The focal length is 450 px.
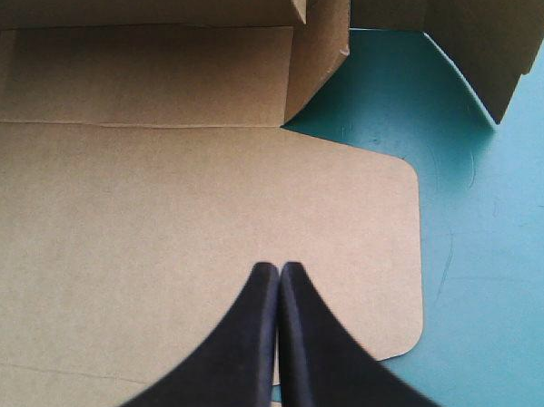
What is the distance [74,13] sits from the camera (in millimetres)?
360

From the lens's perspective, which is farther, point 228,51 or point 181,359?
point 228,51

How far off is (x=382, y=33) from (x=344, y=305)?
0.21 m

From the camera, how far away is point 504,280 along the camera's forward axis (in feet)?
0.88

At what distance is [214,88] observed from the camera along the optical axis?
352 mm

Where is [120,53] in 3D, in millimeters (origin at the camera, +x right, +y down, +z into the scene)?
(-129, -128, 379)

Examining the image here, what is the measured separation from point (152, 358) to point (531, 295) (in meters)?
0.23

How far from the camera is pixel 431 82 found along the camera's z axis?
32.5 centimetres

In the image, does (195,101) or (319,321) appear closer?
(319,321)

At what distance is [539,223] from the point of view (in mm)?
278

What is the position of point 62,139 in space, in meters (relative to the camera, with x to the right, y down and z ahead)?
(-0.168, -0.052, 0.359)

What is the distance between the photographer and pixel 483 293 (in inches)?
10.55

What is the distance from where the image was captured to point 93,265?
12.37 inches

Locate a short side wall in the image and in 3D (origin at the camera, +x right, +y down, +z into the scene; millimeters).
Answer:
(319, 44), at (31, -106, 294)

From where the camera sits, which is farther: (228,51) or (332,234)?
(228,51)

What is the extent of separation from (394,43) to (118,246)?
0.26m

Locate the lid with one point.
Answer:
(165, 216)

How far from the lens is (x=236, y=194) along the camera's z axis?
1.039 ft

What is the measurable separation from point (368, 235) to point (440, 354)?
0.08m
